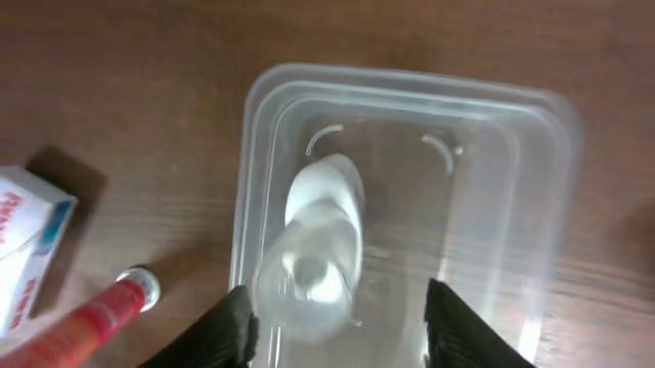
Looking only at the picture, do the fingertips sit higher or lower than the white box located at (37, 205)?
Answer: lower
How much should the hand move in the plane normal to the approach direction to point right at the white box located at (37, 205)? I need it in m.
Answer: left 0.199; down 0.038
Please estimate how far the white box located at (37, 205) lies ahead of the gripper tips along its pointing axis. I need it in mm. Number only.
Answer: 126
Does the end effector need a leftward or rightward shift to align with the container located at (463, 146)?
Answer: right
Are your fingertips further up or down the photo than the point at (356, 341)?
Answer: up
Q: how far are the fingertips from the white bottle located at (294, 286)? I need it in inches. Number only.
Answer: 0.4
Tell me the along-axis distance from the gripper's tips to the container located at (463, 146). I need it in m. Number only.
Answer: 0.149
